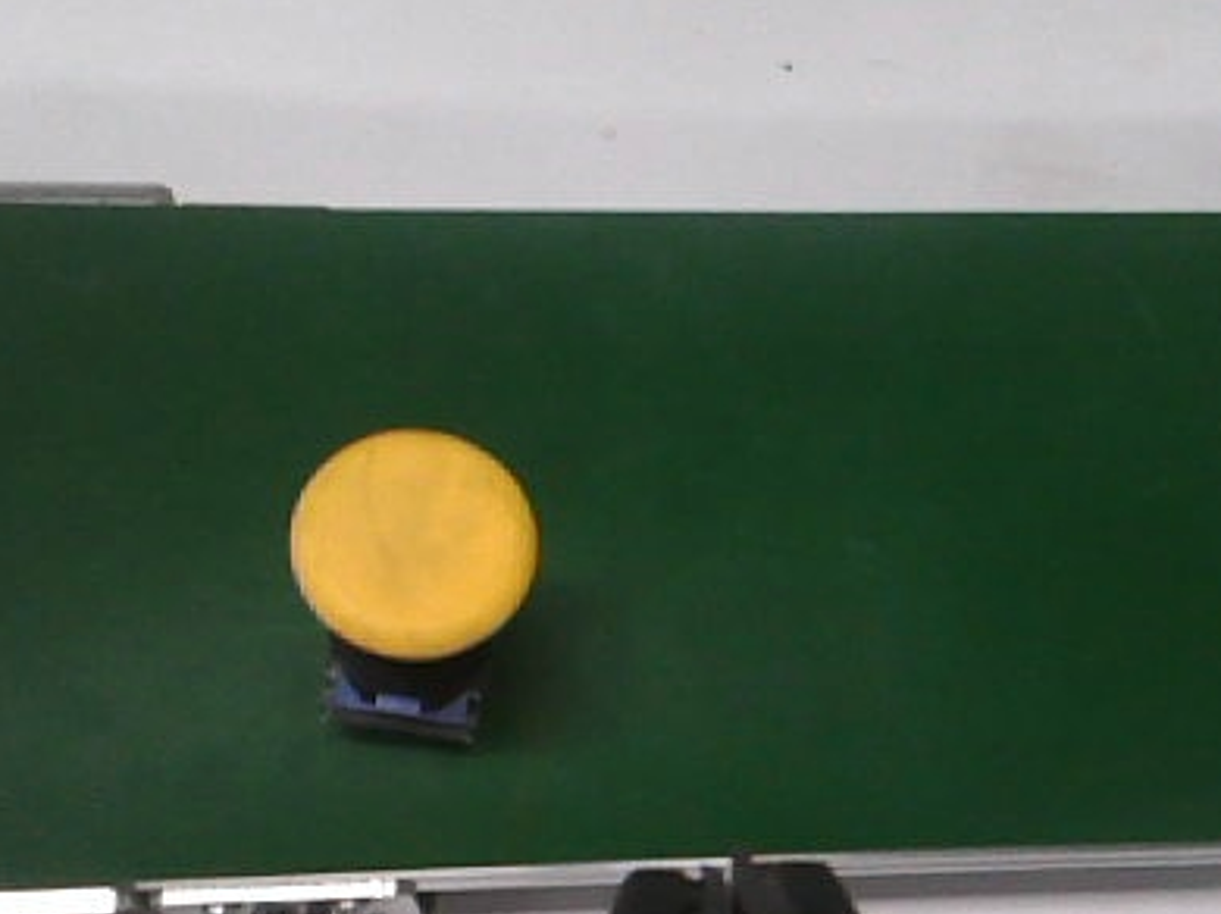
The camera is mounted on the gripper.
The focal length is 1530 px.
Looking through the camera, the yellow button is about 26 centimetres away.
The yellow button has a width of 4 centimetres.
